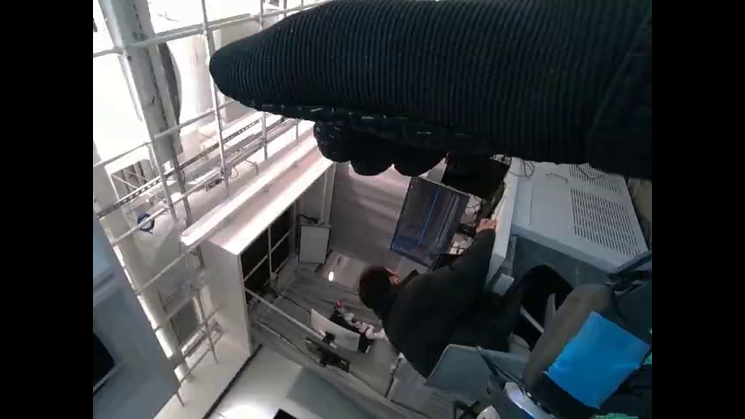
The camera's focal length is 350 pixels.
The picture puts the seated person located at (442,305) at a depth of 1147 mm.
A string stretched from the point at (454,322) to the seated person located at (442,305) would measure 63 mm.
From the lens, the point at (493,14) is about 62 mm away.
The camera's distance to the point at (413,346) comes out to 1181 mm.
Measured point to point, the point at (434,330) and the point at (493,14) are 1186 mm apart.
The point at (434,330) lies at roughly 1150 mm from the camera.
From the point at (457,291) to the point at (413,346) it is 243 mm.
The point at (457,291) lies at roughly 1133 mm from the camera.
